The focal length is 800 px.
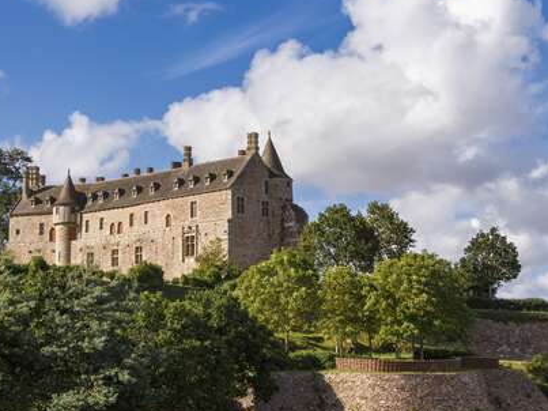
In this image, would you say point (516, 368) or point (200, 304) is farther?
point (516, 368)

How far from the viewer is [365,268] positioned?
242 ft

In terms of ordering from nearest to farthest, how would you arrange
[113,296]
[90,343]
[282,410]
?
[90,343]
[113,296]
[282,410]

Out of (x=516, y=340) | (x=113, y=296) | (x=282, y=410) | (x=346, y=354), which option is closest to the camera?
(x=113, y=296)

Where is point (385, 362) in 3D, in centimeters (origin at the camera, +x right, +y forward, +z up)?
(635, 4512, -894)

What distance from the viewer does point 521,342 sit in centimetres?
6960

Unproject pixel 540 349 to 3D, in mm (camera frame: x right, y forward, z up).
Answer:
(23480, 69950, -12648)

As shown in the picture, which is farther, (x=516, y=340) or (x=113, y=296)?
(x=516, y=340)

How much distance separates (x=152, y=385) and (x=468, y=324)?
26329mm

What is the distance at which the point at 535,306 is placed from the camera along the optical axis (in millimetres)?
77164

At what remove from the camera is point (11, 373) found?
2808 cm

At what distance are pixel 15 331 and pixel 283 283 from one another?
2635cm

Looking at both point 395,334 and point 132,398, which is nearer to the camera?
point 132,398

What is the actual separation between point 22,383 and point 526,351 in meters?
51.9

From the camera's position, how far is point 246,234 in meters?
78.2

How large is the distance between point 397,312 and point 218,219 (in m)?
31.7

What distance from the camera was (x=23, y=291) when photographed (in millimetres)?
30103

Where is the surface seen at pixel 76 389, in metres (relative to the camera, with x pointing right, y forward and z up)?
(-6.96, 27.88, -6.50)

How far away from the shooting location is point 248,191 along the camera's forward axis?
78.8 meters

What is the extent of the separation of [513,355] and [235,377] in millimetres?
36045

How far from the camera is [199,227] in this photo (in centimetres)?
7889

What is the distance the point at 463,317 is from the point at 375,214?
25.1 m

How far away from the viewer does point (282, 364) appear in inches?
1758
